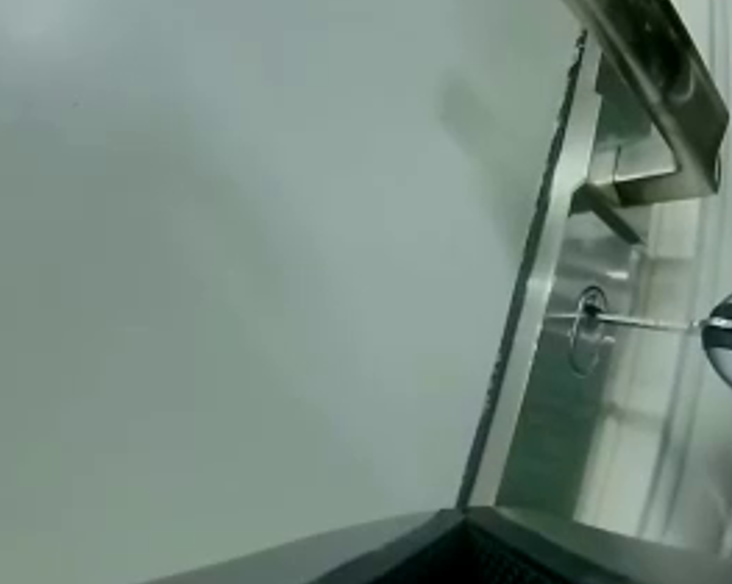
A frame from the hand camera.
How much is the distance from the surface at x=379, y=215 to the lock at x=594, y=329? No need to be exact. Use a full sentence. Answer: The surface at x=379, y=215 and the lock at x=594, y=329 are 10 cm apart.
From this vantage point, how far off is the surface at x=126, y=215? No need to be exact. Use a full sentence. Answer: From the lens, the surface at x=126, y=215 is about 10 cm away.
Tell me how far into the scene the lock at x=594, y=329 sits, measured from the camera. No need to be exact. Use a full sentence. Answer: The lock at x=594, y=329 has a depth from the camera of 16 cm.
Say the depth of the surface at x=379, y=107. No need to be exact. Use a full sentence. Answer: In camera coordinates, the surface at x=379, y=107 has a depth of 13 cm.
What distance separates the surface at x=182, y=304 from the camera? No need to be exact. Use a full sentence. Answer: From the lens, the surface at x=182, y=304 is about 10 cm away.
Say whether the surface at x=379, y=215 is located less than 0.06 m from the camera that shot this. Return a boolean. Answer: False
